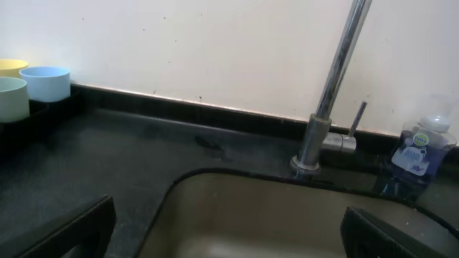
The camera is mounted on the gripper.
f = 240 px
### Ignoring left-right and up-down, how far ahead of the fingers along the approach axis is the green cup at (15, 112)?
25.3 cm

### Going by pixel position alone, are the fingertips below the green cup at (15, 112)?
yes

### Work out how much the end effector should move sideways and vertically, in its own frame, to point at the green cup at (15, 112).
left by 33.6 cm; down by 7.1 cm

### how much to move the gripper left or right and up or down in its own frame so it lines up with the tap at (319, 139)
right by 14.7 cm; down by 12.5 cm

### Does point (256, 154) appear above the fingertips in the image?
yes

